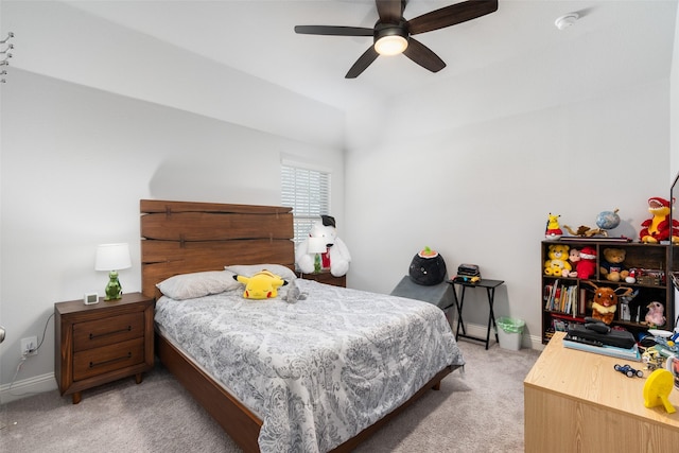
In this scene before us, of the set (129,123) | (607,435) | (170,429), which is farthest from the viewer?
(129,123)

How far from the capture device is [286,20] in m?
2.45

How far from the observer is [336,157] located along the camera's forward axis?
4.87m

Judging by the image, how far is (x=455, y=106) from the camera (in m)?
3.57

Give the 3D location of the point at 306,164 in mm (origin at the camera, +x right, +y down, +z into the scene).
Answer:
(-452, -832, 4418)

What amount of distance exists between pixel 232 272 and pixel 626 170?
3.70m

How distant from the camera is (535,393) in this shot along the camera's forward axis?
4.28 feet

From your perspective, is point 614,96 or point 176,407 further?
point 614,96

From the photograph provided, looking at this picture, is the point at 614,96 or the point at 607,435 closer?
the point at 607,435

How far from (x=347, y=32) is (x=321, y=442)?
2323 mm

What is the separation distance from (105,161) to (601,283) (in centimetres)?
435

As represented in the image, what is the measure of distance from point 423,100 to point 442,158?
2.35ft

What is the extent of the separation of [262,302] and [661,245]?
311 centimetres

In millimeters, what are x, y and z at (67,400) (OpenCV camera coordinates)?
(-1951, 1248, 2344)

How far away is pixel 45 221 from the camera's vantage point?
8.02 feet

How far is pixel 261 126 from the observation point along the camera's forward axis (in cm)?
382

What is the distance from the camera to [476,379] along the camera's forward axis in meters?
2.67

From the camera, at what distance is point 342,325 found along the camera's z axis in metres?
2.00

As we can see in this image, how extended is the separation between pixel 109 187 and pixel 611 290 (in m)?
4.29

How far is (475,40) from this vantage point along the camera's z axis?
264cm

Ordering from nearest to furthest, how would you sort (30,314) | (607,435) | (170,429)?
(607,435) < (170,429) < (30,314)

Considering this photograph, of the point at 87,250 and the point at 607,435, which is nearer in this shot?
the point at 607,435

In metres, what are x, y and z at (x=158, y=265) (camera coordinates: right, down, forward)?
(-1.64, 0.36, 2.97)
